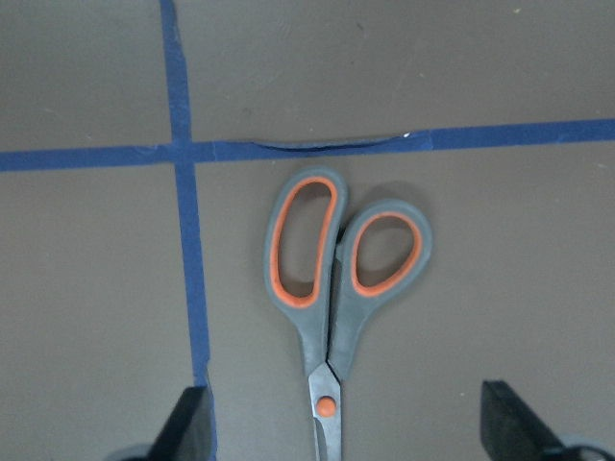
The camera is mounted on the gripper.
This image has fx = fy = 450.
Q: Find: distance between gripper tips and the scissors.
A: 0.065m
